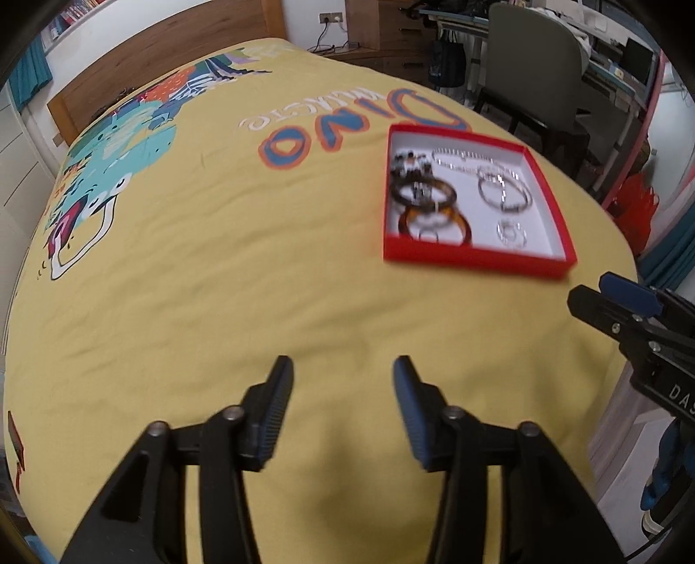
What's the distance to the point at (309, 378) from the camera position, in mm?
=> 195 mm.
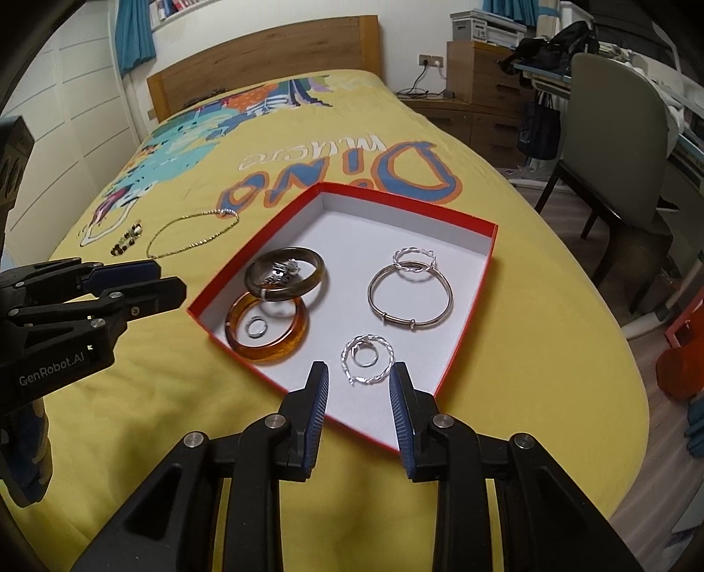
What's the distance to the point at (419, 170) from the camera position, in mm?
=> 361 mm.
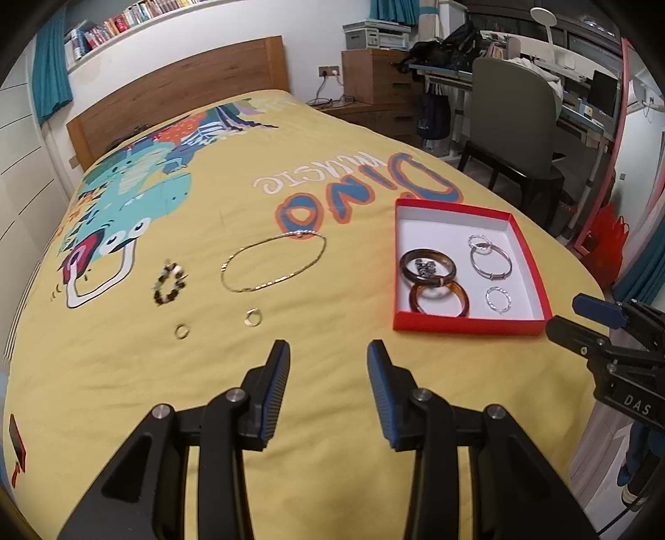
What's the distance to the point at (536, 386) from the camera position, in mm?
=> 194 mm.
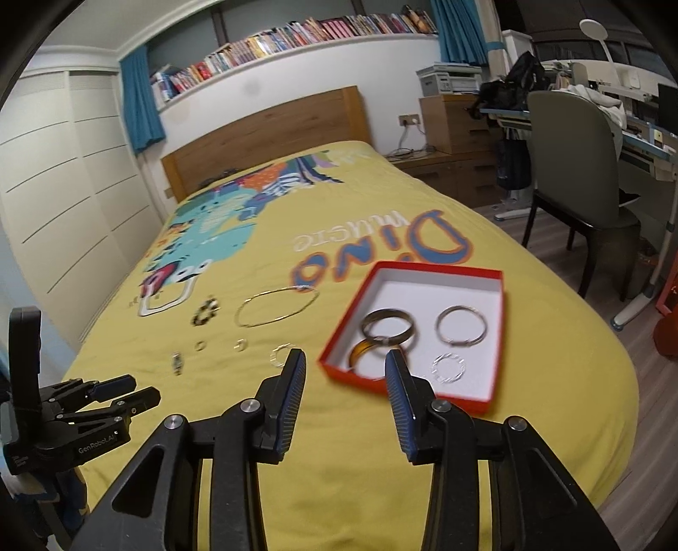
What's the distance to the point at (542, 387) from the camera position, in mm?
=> 218 mm.
